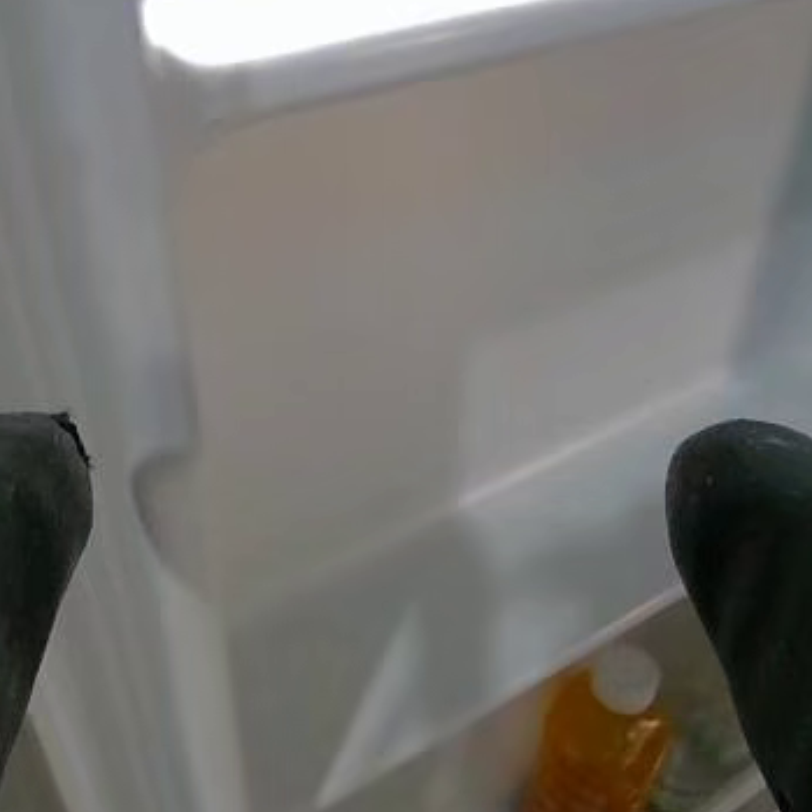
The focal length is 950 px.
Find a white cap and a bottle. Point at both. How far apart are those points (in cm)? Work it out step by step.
White cap: pixel (627, 678), depth: about 44.3 cm
Bottle: pixel (606, 736), depth: about 45.4 cm
Offset in the image plane: about 3.2 cm
Depth offset = 45.4 - 44.3 = 1.1 cm
Straight-line distance = sqrt(offset in the image plane^2 + depth offset^2) = sqrt(3.2^2 + 1.1^2) = 3.4 cm
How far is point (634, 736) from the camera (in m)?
0.448
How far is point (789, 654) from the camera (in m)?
0.081
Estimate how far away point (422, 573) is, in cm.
31.9
